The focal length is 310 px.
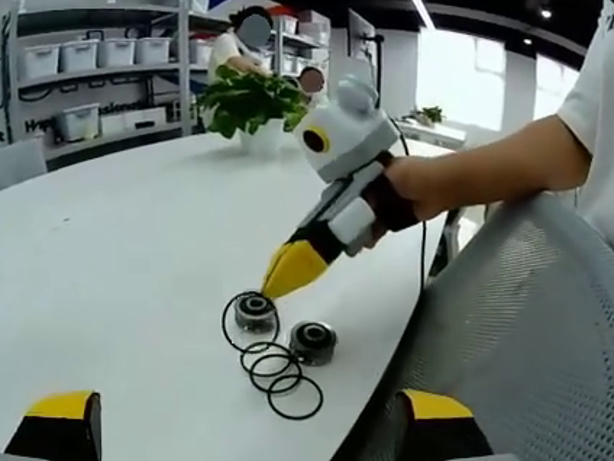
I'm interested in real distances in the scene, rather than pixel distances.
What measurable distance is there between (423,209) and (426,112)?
4.49 metres

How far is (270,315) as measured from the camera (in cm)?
27.9

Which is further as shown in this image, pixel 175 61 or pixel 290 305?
pixel 175 61

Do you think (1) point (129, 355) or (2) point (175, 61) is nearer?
(1) point (129, 355)

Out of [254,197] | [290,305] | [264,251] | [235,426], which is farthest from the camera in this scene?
[254,197]

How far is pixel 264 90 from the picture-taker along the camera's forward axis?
0.85m

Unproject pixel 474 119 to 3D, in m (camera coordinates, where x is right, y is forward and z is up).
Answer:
(3.130, 4.792, 2.057)

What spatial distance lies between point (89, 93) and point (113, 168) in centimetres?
208.8

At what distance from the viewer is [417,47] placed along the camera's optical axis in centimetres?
482.2

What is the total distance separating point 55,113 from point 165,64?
105.5 cm

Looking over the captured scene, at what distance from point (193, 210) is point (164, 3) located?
282.1cm

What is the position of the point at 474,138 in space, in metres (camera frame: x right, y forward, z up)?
(3.133, 4.901, 1.724)

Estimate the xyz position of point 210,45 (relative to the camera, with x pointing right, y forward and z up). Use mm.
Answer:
(-843, 2464, 1803)

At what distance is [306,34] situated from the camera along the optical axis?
400.3cm

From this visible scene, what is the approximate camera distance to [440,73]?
4.80 meters

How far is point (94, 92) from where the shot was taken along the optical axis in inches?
82.36

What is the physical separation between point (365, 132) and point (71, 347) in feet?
1.09

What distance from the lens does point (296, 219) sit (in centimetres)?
53.1

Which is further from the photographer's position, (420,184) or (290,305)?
(290,305)

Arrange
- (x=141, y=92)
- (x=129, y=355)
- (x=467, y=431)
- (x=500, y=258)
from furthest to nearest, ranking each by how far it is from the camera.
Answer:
(x=141, y=92)
(x=500, y=258)
(x=129, y=355)
(x=467, y=431)

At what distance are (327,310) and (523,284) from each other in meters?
0.20

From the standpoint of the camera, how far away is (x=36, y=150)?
31.26 inches

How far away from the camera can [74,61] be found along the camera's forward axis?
1.45m
